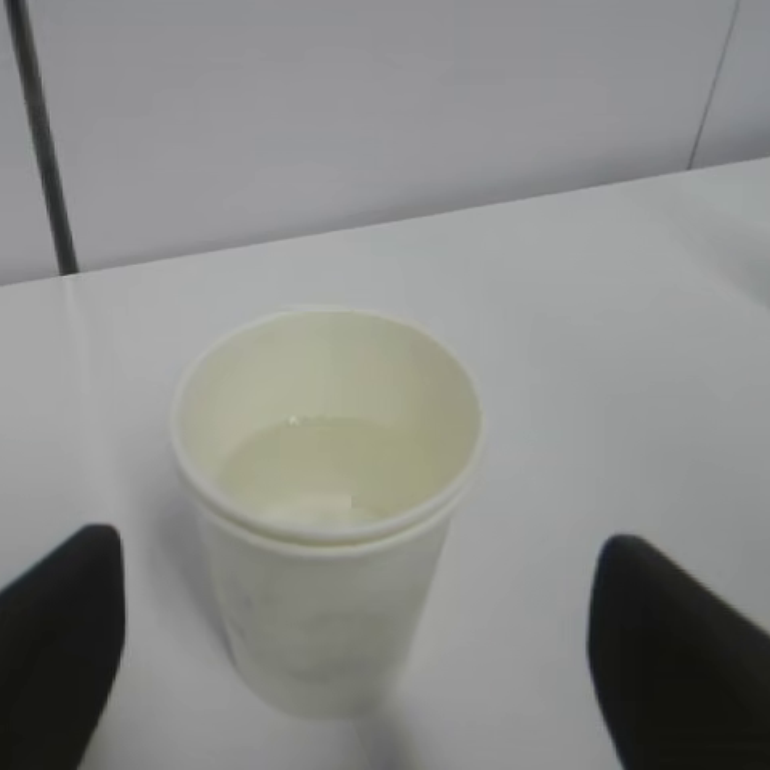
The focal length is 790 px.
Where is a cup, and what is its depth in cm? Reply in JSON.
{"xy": [328, 425], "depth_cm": 22.5}
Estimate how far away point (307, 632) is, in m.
0.17
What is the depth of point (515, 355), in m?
0.34
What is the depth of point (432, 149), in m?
0.42
